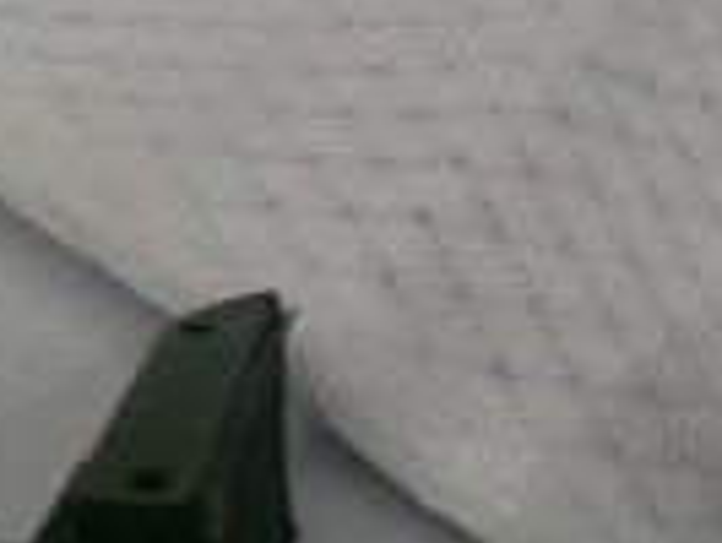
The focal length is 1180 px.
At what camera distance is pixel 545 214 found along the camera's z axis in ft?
0.472

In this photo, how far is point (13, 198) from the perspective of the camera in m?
0.149

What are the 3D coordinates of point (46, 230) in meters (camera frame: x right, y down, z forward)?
(-0.038, -0.005, 0.147)

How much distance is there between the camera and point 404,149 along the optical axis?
0.488 feet

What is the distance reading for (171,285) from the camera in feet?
0.469

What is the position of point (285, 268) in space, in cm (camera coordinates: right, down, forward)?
(-0.9, 0.0, 14.3)

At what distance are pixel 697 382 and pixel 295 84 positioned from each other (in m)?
0.063

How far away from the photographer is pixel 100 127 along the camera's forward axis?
155 mm

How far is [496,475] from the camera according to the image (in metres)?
0.131

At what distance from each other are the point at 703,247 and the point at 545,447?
0.109 ft

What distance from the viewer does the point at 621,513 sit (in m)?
0.128

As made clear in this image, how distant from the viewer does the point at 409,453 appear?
132 mm

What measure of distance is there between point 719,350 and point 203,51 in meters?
0.077

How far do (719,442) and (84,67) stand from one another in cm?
9.4

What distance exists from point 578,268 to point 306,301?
33 mm

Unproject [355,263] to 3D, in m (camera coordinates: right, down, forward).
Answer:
(0.000, -0.001, 0.142)

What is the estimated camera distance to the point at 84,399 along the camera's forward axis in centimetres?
13.9

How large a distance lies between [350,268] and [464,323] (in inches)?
0.60
